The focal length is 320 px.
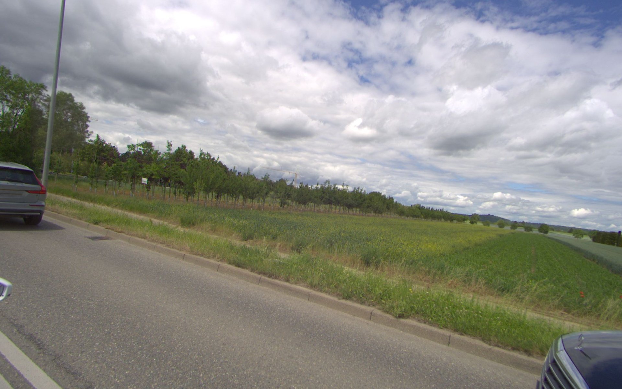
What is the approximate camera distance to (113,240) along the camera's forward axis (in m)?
7.58

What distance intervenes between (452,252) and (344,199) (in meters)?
42.7

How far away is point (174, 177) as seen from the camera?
40708 millimetres

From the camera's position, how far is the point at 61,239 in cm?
696

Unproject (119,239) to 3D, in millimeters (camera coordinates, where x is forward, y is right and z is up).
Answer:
(7681, -4648, -839)

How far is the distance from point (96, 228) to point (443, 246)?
56.6ft

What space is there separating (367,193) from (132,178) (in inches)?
2222

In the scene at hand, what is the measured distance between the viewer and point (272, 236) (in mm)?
15793

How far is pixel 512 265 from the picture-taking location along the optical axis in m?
16.6

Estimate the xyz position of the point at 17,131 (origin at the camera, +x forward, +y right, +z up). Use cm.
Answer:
(4106, -3792, 883)

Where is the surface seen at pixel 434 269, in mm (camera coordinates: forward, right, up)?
(11975, 4565, -2378)

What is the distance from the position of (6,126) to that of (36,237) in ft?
152

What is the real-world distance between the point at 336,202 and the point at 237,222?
144ft

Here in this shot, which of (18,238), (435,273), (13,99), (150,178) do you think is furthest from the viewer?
(13,99)

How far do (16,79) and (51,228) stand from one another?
4786cm

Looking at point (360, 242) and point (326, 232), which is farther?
point (326, 232)

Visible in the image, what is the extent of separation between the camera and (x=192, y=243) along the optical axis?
7.20 metres

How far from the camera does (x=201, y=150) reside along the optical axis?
36.5 meters

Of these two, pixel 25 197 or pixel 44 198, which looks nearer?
pixel 25 197

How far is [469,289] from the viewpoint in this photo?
10.5 meters

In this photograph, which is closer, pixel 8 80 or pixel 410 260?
pixel 410 260

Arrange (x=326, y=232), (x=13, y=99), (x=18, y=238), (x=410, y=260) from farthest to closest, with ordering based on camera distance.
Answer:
(x=13, y=99) → (x=326, y=232) → (x=410, y=260) → (x=18, y=238)

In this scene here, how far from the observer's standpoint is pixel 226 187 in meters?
37.4
